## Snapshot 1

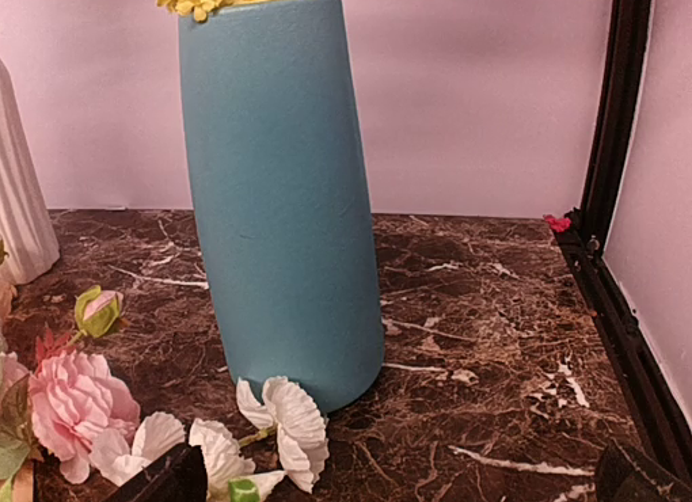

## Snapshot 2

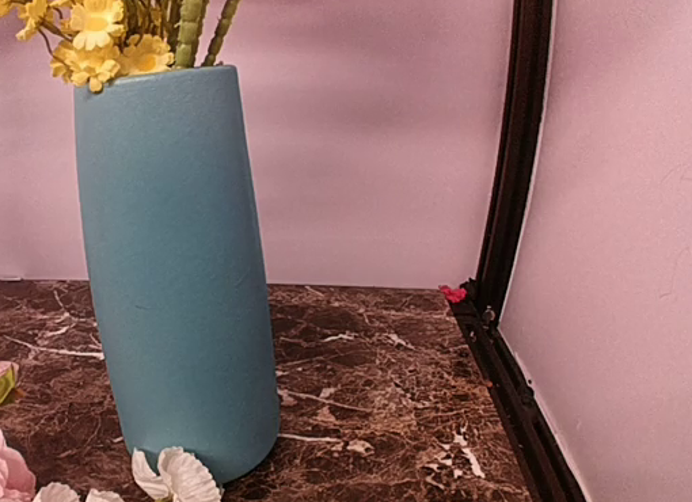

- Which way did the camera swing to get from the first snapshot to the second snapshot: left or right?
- right
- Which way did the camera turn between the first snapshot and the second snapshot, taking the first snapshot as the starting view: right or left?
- right
